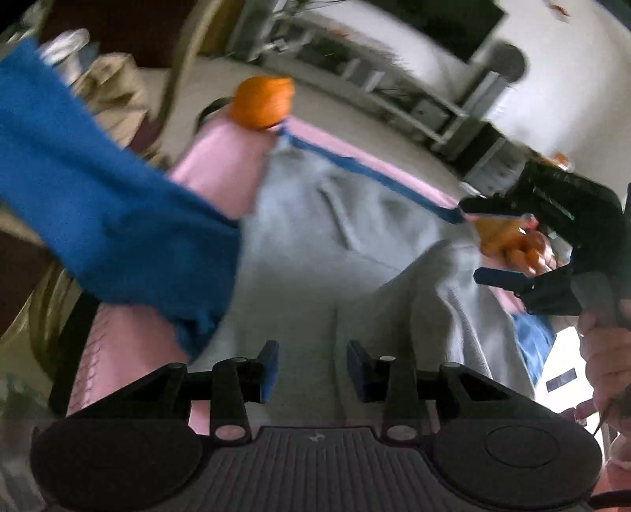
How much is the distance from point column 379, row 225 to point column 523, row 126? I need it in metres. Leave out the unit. 2.75
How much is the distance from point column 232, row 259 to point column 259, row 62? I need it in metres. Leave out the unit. 2.23
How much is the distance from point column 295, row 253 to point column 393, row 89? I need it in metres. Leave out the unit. 2.32
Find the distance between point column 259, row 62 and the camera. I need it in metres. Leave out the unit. 1.77
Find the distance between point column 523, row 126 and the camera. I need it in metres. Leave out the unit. 1.97
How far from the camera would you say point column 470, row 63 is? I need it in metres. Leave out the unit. 1.63
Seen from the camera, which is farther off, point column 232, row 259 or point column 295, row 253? point column 295, row 253
